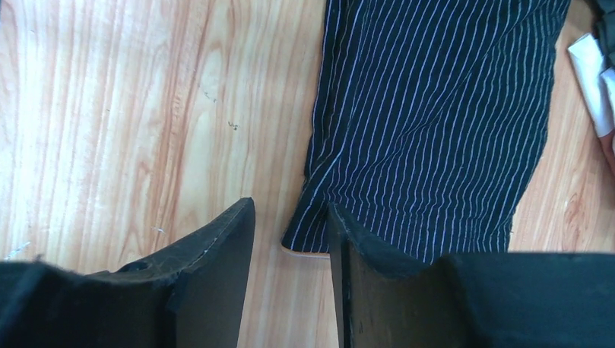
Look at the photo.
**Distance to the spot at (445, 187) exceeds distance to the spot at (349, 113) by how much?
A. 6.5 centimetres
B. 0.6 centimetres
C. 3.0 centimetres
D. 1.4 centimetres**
C

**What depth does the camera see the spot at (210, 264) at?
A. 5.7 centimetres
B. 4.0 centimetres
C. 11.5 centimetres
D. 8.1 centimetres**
D

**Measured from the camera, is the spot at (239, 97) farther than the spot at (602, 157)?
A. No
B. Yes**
A

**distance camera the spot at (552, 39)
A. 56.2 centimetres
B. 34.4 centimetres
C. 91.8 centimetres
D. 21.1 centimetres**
D

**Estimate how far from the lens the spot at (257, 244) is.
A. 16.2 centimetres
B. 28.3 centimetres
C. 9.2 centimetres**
A

